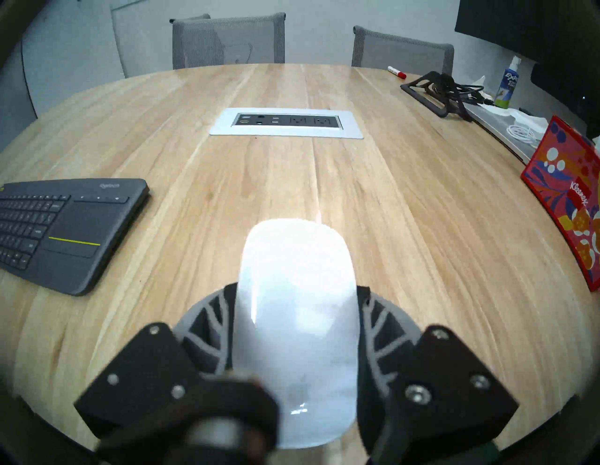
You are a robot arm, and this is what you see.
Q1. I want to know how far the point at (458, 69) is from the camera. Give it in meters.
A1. Roughly 1.037m.

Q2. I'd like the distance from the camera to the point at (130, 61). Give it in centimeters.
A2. Close to 200.7cm.

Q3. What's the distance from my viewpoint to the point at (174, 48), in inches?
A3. It's about 30.9in away.

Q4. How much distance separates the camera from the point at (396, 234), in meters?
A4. 0.220m, roughly.

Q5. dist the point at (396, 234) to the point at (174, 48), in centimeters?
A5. roughly 109.6cm

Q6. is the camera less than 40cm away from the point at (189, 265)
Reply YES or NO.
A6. YES.

